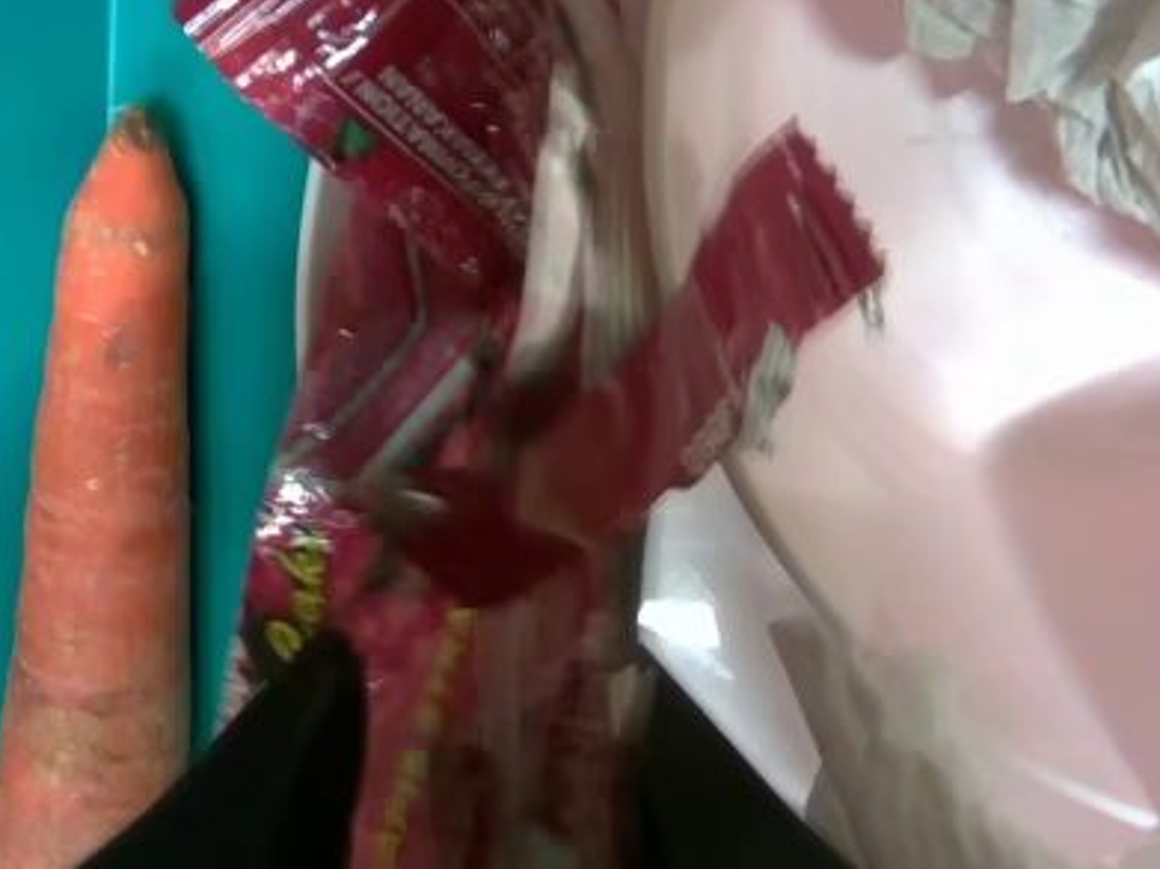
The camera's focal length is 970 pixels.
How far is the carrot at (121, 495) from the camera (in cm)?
12.8
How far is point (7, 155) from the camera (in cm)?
12.4
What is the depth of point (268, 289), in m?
0.133
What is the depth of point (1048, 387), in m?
0.111
